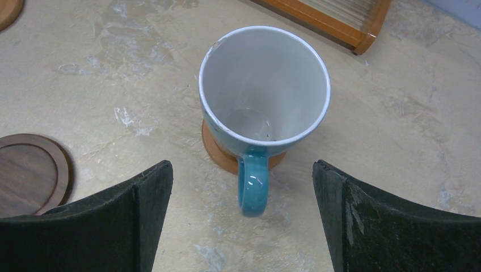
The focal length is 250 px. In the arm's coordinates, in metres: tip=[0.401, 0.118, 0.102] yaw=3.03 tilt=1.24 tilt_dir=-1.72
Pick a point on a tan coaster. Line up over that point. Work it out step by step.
Tan coaster: pixel (226, 161)
Where the gripper would land: (241, 167)
Offset right in the picture ≈ -0.009 m
Offset up in the picture ≈ 0.024 m
Picture right, in the arm's axes = (cos(yaw), sin(yaw)) = (cos(3.03), sin(3.03)) = (-0.994, 0.111)
Picture up, in the arm's axes = (-sin(yaw), cos(yaw)) = (-0.111, -0.994)
Move = offset right · picture right + offset up · picture up = -0.009 · (-0.994, 0.111) + 0.024 · (-0.111, -0.994) = (0.006, -0.025) m
Goal = tip + move = (0.401, 0.118) + (0.006, -0.025) = (0.407, 0.093) m
Length of the move = √(0.006² + (-0.025)²) = 0.026 m
Lined up to begin with (within 0.02 m)? 0.026 ≥ 0.02, so no
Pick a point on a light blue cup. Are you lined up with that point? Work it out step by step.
Light blue cup: pixel (264, 85)
Where the gripper would land: (241, 167)
Offset right in the picture ≈ 0.021 m
Offset up in the picture ≈ 0.076 m
Picture right, in the arm's axes = (cos(yaw), sin(yaw)) = (cos(3.03), sin(3.03)) = (-0.994, 0.111)
Picture up, in the arm's axes = (-sin(yaw), cos(yaw)) = (-0.111, -0.994)
Move = offset right · picture right + offset up · picture up = 0.021 · (-0.994, 0.111) + 0.076 · (-0.111, -0.994) = (-0.029, -0.073) m
Goal = tip + move = (0.401, 0.118) + (-0.029, -0.073) = (0.372, 0.045) m
Length of the move = √((-0.029)² + (-0.073)²) = 0.079 m
Lined up (within 0.02 m)? 0.079 ≥ 0.02, so no
